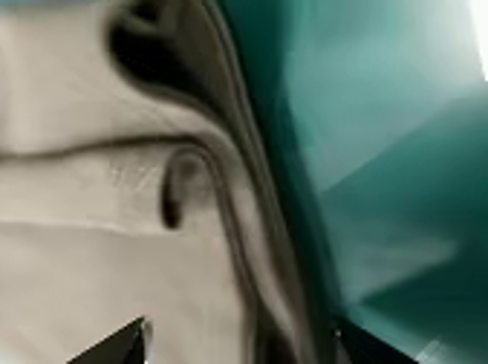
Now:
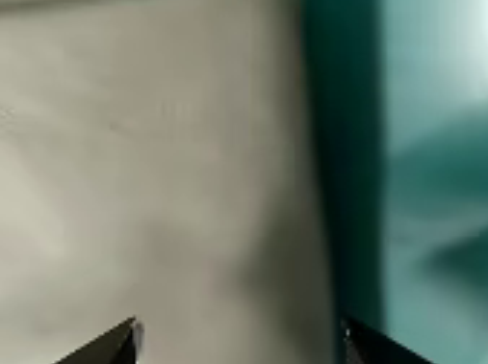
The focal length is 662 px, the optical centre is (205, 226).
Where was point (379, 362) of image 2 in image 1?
on the gripper
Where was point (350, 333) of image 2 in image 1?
on the gripper
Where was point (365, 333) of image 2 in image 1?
on the gripper
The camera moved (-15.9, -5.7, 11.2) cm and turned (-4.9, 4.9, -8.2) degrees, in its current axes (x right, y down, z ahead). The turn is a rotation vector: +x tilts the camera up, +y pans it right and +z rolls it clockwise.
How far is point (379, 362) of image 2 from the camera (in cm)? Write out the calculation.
Match in image 1: it moves with the camera, so can't triangulate
Depth ≈ 16.0 cm
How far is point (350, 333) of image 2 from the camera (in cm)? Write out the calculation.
Match in image 1: it moves with the camera, so can't triangulate
Depth ≈ 18.1 cm
